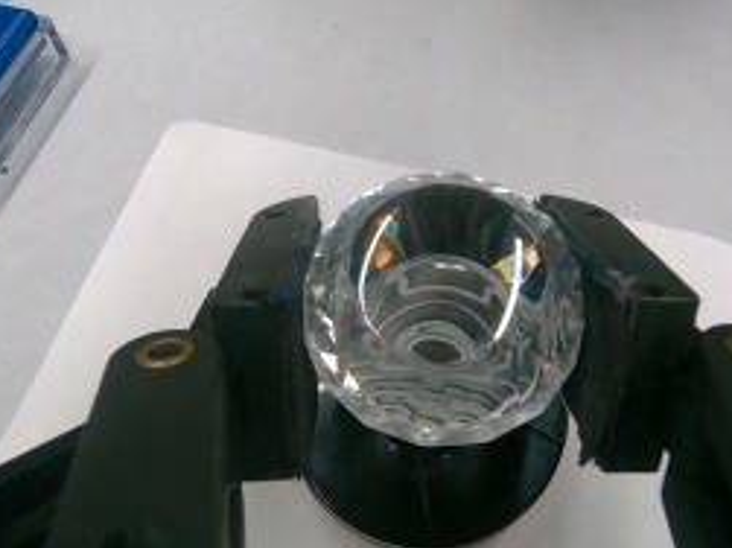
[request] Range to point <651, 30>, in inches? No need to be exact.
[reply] 7
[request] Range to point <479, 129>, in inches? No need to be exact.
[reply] 7
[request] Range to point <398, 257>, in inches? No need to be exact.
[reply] 4
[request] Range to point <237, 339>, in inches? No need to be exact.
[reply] 3
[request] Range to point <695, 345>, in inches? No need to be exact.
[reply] 3
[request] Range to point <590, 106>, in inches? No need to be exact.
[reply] 7
